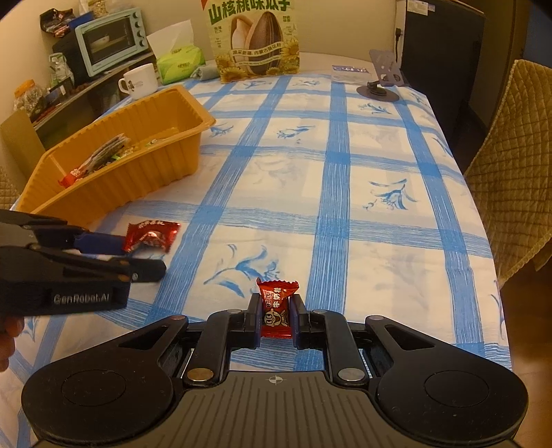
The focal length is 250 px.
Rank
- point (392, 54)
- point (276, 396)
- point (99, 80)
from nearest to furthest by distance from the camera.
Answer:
point (276, 396), point (392, 54), point (99, 80)

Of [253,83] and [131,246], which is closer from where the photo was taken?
[131,246]

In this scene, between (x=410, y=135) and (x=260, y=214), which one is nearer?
(x=260, y=214)

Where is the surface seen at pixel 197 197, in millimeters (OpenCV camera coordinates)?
(-82, -42, 258)

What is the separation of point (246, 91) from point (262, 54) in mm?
113

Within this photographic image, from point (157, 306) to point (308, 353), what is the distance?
0.392 ft

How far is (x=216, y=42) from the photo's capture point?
418mm

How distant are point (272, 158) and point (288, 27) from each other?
38.6 cm

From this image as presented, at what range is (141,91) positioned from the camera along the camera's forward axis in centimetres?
51.5

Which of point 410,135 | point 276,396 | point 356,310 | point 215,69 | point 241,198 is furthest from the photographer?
point 215,69

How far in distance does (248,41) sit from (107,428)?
0.611 m

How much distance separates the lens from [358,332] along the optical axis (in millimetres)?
83

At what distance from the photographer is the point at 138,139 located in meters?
0.356

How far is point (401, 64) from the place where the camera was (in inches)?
26.13

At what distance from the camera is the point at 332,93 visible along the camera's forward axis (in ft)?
1.378

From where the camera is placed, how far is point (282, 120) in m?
0.354

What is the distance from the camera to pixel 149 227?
0.216 metres

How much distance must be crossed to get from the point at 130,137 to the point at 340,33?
1.045 meters

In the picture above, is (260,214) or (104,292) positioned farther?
(260,214)

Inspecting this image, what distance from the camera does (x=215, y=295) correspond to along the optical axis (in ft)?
0.617

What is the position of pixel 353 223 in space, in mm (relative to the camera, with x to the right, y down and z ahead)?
(69, -13, 222)

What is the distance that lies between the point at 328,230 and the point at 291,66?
48.6 cm

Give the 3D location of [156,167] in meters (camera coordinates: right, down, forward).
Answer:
(-0.126, -0.075, 0.245)
